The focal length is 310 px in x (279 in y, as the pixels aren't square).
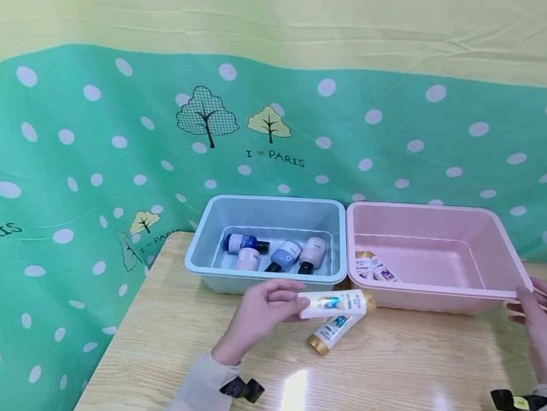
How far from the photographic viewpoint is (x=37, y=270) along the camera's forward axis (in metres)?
0.482

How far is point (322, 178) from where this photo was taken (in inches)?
23.80

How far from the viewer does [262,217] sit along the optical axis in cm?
73.5

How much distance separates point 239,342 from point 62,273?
0.322 metres

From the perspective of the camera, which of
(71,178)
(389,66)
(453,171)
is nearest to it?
(389,66)

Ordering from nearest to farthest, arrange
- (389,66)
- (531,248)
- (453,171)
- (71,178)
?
(389,66) → (71,178) → (453,171) → (531,248)

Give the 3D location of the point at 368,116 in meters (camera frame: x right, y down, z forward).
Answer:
(0.152, -0.156, 0.494)

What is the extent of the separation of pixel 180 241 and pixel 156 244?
2.43 inches

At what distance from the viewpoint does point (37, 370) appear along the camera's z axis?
47.7 cm

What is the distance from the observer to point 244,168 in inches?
24.41

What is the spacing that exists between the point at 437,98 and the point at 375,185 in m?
0.207

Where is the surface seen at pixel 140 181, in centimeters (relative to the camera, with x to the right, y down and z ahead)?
(-28.2, -5.7, 66.6)

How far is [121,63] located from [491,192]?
67.4 centimetres

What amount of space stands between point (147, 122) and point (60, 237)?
248mm

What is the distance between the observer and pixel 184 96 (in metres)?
0.505

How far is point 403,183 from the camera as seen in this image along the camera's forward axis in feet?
1.950

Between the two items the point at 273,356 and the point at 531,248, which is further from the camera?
the point at 531,248

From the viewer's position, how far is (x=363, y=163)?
0.561 meters

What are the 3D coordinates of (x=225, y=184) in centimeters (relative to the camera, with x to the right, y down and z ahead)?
(-10.3, -5.0, 66.4)

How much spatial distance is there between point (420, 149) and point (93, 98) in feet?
1.805

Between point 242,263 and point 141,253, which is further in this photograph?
point 141,253

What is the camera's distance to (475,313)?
59.0 cm

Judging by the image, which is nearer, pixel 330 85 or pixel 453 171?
pixel 330 85
